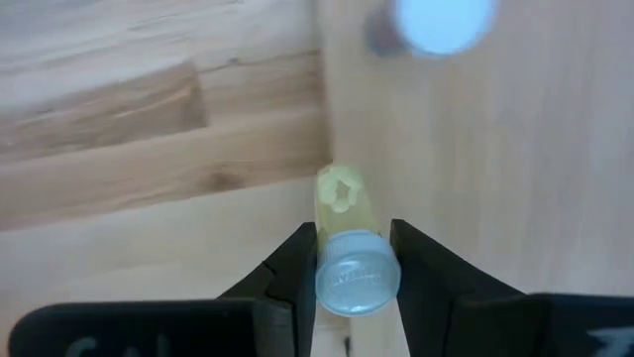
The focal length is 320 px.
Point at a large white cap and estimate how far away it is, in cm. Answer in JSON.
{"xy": [358, 279], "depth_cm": 8.4}
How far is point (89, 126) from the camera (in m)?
0.195
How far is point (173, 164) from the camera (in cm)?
20.6
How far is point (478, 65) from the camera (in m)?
0.153
